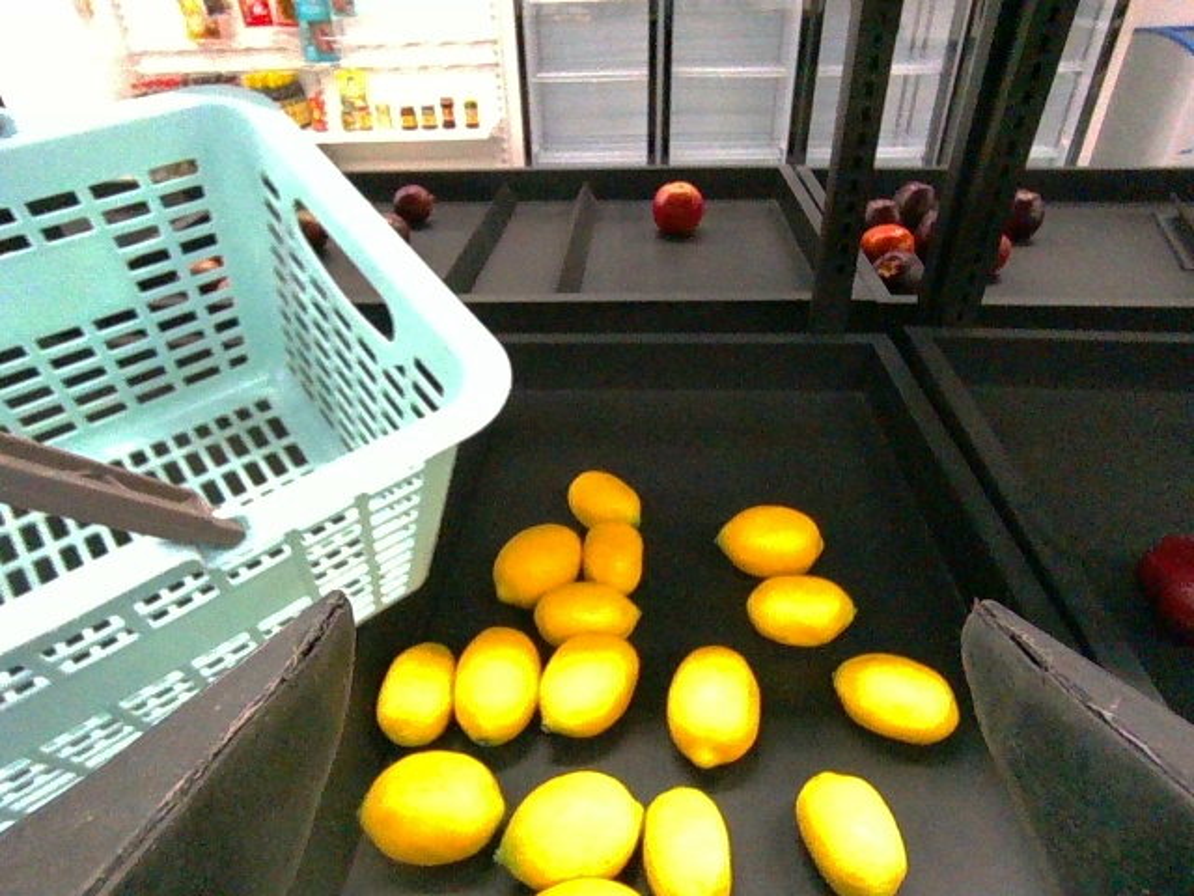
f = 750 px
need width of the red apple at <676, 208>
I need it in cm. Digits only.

9.6

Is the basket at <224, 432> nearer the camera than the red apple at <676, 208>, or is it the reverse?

basket

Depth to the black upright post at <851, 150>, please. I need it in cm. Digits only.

82.2

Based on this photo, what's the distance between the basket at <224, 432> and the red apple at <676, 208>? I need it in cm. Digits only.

103.3

